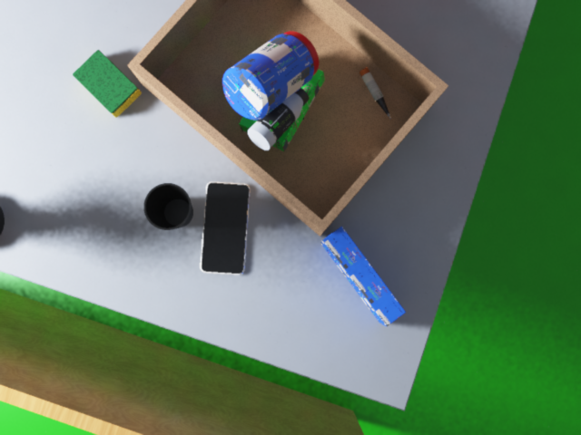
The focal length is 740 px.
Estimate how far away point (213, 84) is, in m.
1.266
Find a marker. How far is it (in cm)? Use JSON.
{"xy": [374, 89], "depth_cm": 124.8}
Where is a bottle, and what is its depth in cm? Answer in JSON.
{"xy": [278, 120], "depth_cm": 113.3}
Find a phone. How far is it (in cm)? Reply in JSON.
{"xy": [225, 227], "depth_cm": 124.0}
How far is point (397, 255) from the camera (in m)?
1.245
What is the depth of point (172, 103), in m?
1.144
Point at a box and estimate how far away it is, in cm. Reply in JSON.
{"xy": [362, 276], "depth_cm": 114.7}
